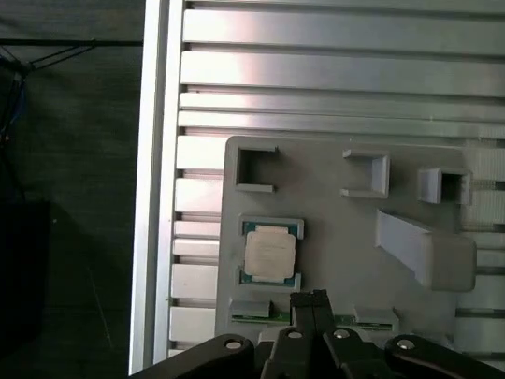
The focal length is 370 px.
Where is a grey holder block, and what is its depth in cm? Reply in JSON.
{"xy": [442, 259], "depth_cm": 19.8}
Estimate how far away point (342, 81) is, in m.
0.35
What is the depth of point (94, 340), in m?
1.18
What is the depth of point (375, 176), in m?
0.33
